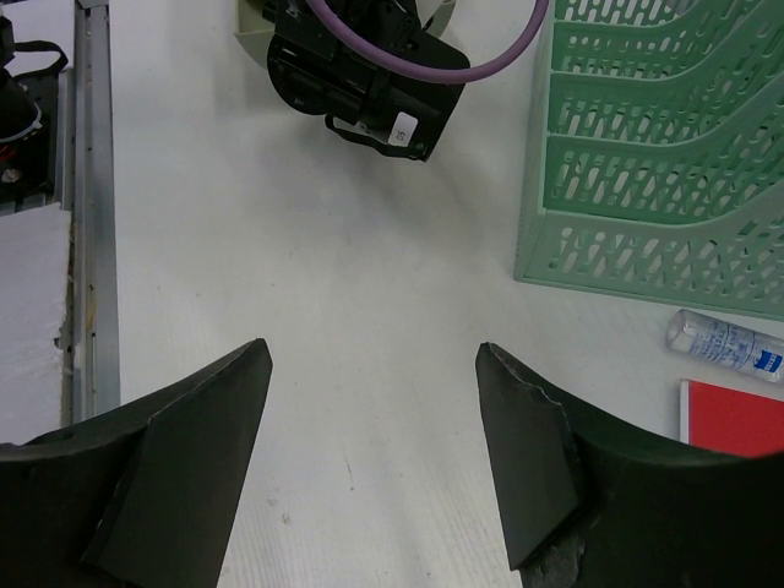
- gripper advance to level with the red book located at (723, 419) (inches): 2.5
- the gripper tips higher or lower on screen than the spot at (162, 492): higher
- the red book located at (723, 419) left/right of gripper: right
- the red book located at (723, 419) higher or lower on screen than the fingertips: lower
